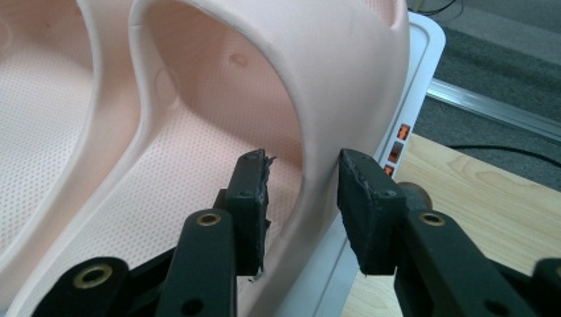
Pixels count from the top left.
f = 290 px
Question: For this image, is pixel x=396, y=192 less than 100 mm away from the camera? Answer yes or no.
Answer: yes

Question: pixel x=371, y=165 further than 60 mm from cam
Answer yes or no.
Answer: yes

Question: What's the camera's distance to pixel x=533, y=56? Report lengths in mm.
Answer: about 1181 mm

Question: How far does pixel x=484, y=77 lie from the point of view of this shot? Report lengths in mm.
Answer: about 1152 mm

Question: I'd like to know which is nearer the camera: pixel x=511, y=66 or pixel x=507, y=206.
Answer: pixel x=507, y=206

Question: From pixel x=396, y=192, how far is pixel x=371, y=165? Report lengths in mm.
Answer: about 15 mm

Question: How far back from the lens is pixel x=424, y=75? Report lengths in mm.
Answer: about 164 mm

